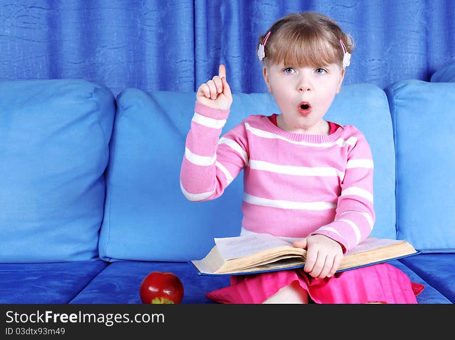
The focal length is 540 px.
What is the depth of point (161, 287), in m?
1.00
